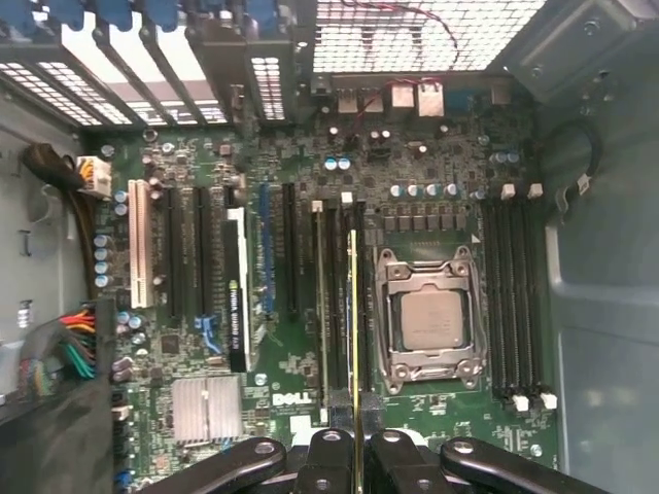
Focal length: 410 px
Operator: Is the point at (126, 344) or the point at (81, 408) the nearer one?
Robot: point at (81, 408)
Operator: What distance is there between the point at (206, 19) and the point at (126, 344)? (in centimetres)
Robot: 21
Operator: Guess how far the point at (109, 387) is from the lens. (in centimetres)
Robot: 25
Operator: The point at (324, 22) vs the point at (304, 234): is the first one farther from the camera?
Robot: Nope
Operator: How far into the scene is the point at (169, 74), counting from the camera? (in centimetres)
Robot: 21
Operator: Can you estimate how far the point at (324, 22) is from the point at (81, 408)? (in centimetres)
Robot: 24
